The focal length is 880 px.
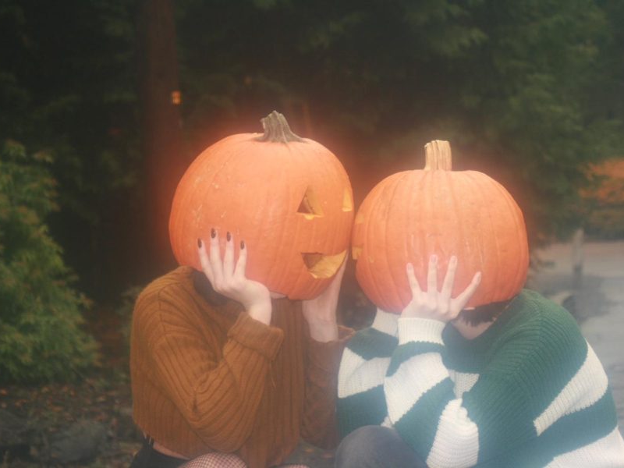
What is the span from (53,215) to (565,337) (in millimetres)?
6721

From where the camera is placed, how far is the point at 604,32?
51.8 feet

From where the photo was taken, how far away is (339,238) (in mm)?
2702

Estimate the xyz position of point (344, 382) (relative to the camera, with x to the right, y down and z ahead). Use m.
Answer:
(0.10, 0.47, 2.76)

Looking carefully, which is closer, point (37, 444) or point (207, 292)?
point (207, 292)

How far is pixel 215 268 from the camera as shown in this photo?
252cm

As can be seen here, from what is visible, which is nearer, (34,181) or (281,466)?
(281,466)

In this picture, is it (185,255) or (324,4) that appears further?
(324,4)

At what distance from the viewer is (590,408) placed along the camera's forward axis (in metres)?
2.47

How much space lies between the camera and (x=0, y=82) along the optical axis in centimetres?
723

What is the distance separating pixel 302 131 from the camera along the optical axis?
8.12 m

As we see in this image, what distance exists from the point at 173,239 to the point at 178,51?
524cm

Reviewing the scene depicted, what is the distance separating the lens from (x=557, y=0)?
860 cm

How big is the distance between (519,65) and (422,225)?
6.05m

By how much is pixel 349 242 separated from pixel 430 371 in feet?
1.86

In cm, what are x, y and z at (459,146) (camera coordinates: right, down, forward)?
(138, -82, 817)

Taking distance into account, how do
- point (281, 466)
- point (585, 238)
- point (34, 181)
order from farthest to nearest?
point (585, 238)
point (34, 181)
point (281, 466)

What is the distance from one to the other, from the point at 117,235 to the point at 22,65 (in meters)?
2.23

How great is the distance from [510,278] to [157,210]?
459 cm

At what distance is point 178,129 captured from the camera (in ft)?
21.7

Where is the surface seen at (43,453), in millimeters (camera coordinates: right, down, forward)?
(-1546, 1263, 5024)

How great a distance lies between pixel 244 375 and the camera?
2.48m

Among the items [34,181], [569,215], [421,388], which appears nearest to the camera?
[421,388]
